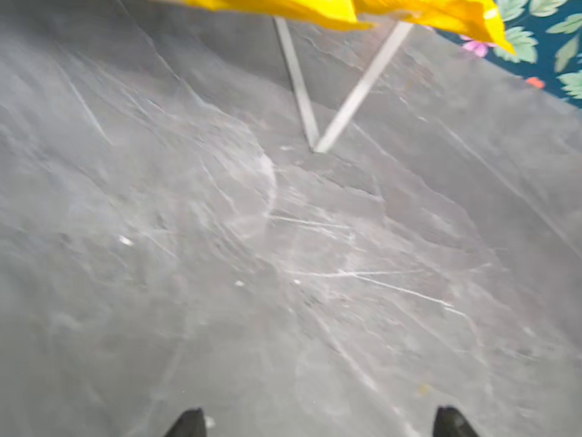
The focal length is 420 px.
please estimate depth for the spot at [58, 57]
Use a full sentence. The z-distance from the camera to the spot at [58, 57] is 0.298 m.
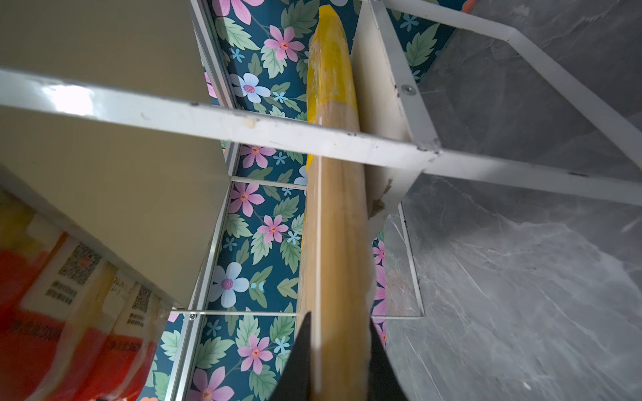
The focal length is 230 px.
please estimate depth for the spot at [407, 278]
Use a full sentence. The z-distance from the camera to the spot at [407, 278] is 0.396 m.
